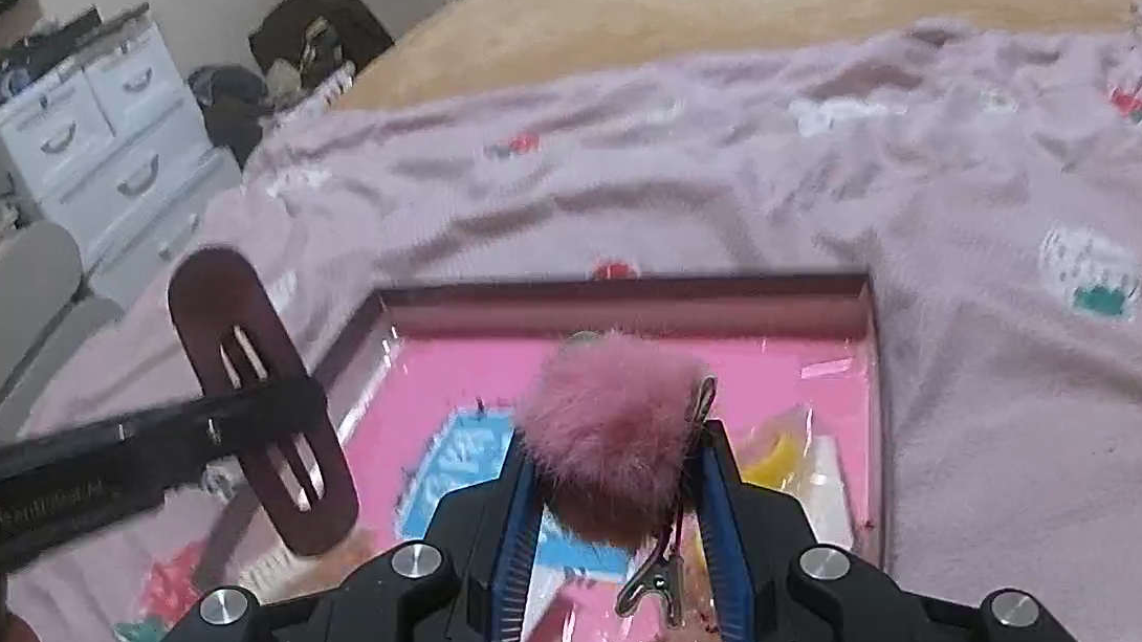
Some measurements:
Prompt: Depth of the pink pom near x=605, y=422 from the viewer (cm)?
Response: 10.4 centimeters

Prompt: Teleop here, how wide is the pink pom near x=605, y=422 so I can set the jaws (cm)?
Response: 3.0 centimeters

